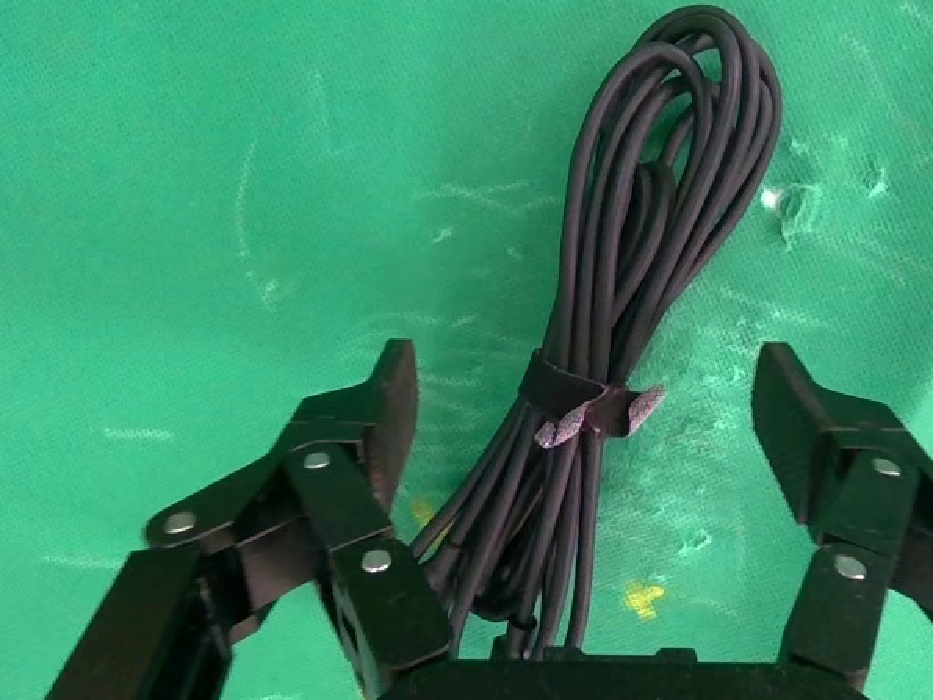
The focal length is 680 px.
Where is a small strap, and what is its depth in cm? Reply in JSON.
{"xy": [590, 404], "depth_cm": 16.0}
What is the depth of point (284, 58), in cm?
16.5
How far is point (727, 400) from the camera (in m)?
0.180
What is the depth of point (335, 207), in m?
0.171
